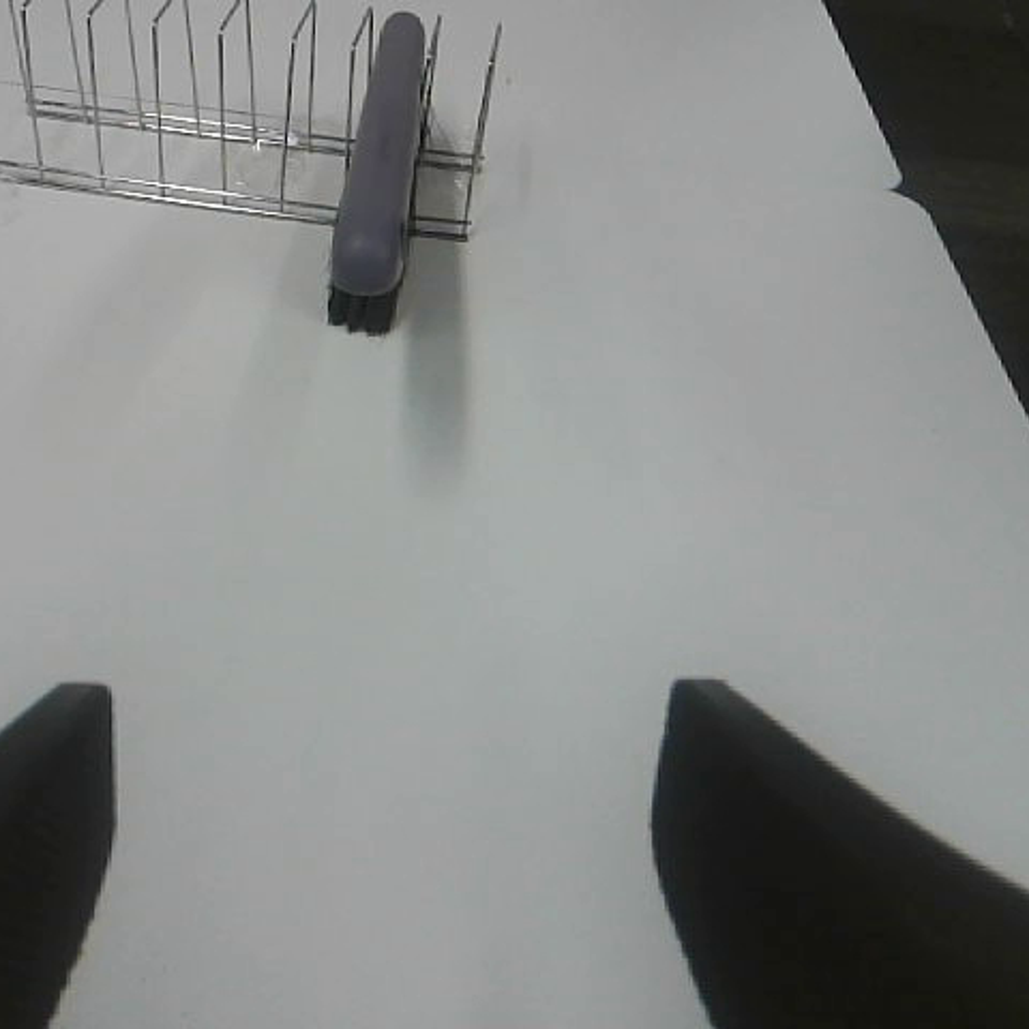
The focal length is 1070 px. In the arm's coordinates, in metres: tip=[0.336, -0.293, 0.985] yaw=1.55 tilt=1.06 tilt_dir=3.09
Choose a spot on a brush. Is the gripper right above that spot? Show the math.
Brush: pixel (380, 163)
Going straight down, the gripper lands: below the picture
Error right in the picture ≈ 0.014 m
Error up in the picture ≈ 0.358 m
Picture right, in the arm's axes = (cos(yaw), sin(yaw)) = (cos(1.55), sin(1.55)) = (0.021, 1.000)
Picture up, in the arm's axes = (-sin(yaw), cos(yaw)) = (-1.000, 0.021)
Move = error right · picture right + error up · picture up = 0.014 · (0.021, 1.000) + 0.358 · (-1.000, 0.021) = (-0.358, 0.022) m
New position = tip + move = (0.336, -0.293) + (-0.358, 0.022) = (-0.022, -0.271) m
Length of the move = √((-0.358)² + 0.022²) = 0.359 m
Lined up (within 0.02 m)? 0.359 ≥ 0.02, so no
